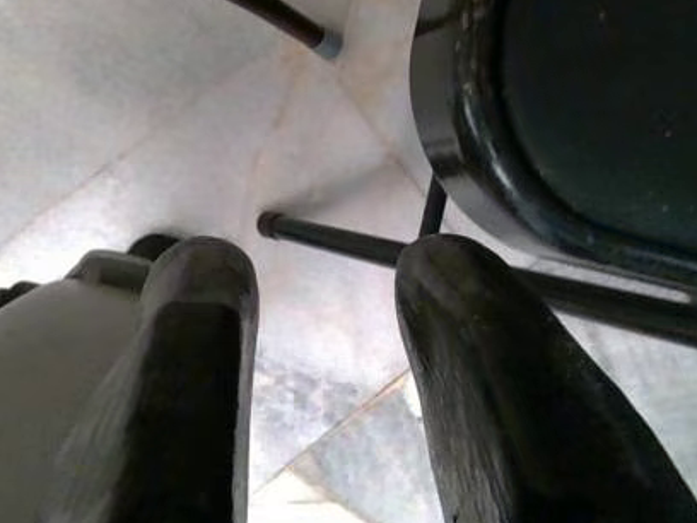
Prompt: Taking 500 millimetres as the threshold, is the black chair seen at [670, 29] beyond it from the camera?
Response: no

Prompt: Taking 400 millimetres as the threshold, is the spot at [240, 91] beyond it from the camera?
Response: yes

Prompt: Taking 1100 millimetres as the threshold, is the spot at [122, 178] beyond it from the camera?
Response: no

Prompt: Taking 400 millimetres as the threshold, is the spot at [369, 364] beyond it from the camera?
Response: yes

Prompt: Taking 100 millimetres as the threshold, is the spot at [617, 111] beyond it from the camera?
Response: yes

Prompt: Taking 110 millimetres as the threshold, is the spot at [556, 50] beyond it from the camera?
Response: yes

